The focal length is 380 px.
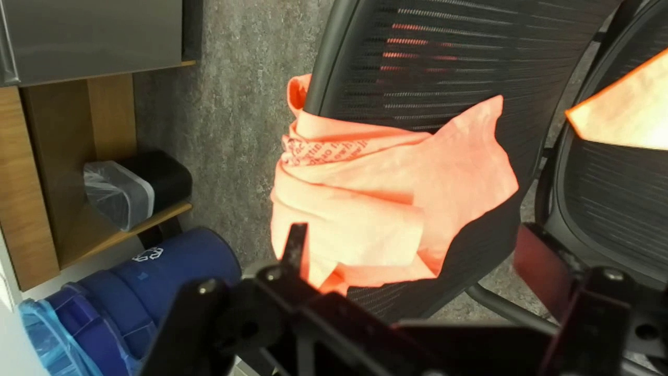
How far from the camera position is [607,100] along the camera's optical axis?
623 millimetres

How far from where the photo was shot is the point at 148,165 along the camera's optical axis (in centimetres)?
189.4

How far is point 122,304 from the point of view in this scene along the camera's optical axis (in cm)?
154.6

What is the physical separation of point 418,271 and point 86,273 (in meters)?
2.016

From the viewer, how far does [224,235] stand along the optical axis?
6.574 feet

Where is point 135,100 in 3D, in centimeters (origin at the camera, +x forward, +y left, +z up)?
(199.0, 103.9, 46.1)

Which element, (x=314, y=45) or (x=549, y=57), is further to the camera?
(x=314, y=45)

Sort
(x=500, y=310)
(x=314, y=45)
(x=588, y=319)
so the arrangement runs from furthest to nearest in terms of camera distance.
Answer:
(x=314, y=45), (x=500, y=310), (x=588, y=319)

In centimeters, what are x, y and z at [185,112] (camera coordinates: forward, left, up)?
(181.7, 71.4, 36.4)

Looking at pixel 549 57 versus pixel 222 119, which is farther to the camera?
pixel 222 119

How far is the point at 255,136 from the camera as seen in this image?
64.11 inches

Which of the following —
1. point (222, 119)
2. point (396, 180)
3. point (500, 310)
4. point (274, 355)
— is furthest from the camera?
point (222, 119)

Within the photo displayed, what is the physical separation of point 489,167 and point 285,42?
3.942 feet

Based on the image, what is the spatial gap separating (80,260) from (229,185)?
702mm

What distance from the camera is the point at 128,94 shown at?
75.81 inches

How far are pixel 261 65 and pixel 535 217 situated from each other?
1.140m

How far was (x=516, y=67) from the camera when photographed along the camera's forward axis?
1.340ft

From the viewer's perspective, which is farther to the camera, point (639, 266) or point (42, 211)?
point (42, 211)

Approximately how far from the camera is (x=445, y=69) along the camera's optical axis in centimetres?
31.3

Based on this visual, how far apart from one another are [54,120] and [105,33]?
533 mm

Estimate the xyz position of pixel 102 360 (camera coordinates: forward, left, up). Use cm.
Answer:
(142.7, 86.7, -64.0)

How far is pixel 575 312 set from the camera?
0.091 m

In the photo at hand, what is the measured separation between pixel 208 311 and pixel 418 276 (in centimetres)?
26.0
